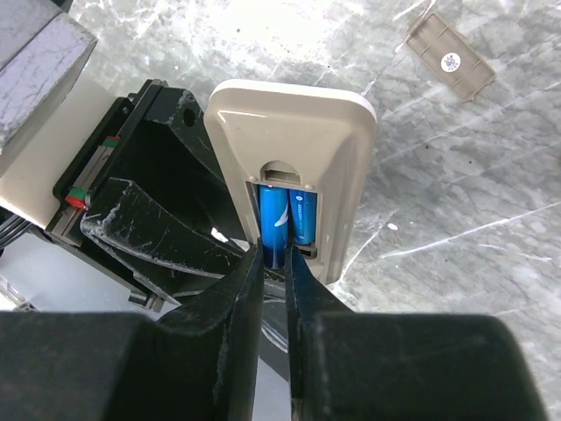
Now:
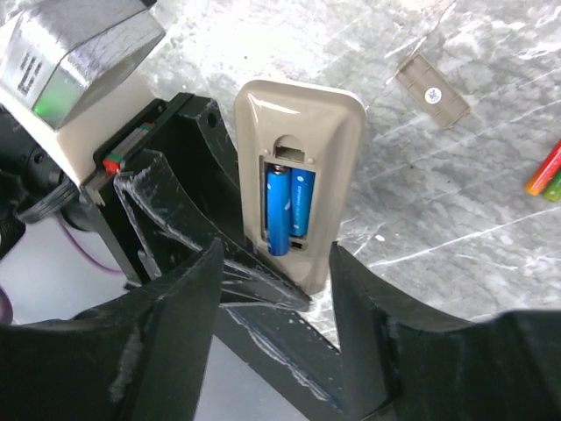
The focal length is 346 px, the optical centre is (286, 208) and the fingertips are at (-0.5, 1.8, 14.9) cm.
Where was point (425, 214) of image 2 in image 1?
[443, 200]
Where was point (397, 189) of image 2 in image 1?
[411, 171]
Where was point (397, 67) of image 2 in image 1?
[407, 31]
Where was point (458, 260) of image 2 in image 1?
[481, 251]
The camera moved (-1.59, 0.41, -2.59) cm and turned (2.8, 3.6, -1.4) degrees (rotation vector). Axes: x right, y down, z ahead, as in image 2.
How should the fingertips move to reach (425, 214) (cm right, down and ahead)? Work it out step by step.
Match in image 1: (443, 200)
Lens distortion: small
With the camera's turn undone = (443, 200) rotated by (-2.8, -3.6, 1.4) degrees = (417, 220)
Shift in x = 417 - 425 = -8 px, too small to triangulate
Estimated depth: about 28.9 cm
Right of the camera = (x - centre x) * depth / focal length = (425 - 286) * 28.9 / 346 = 11.6 cm
Down from the camera = (y - centre y) * depth / focal length = (214 - 208) * 28.9 / 346 = 0.5 cm
Offset = (right, down, depth) - fingertips = (11.6, 0.5, 28.9) - (-0.5, 1.8, 14.9) = (12.1, -1.3, 14.0) cm
Would closing now pinch that exact spot? no
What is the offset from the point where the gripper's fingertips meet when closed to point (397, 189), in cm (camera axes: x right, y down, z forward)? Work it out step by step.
Match in image 1: (411, 171)
Lens distortion: small
With the camera's turn undone = (411, 171) rotated by (-2.8, -3.6, 1.4) degrees = (387, 191)
Shift in x = 387 - 397 = -10 px
Pixels from centre = 387 - 286 = 101 px
Depth = (focal length * move right - pixels from centre * move ahead) / shift = (346 * (-1.59) - 101 * (-2.59)) / (-10) = (-550.14 - (-261.59)) / (-10) = -288.55 / (-10) = 28.9 cm
Right of the camera = (x - centre x) * depth / focal length = (397 - 286) * 28.9 / 346 = 9.3 cm
Down from the camera = (y - centre y) * depth / focal length = (189 - 208) * 28.9 / 346 = -1.6 cm
Offset = (right, down, depth) - fingertips = (9.3, -1.6, 28.9) - (-0.5, 1.8, 14.9) = (9.8, -3.4, 14.0) cm
Would closing now pinch that exact spot? no
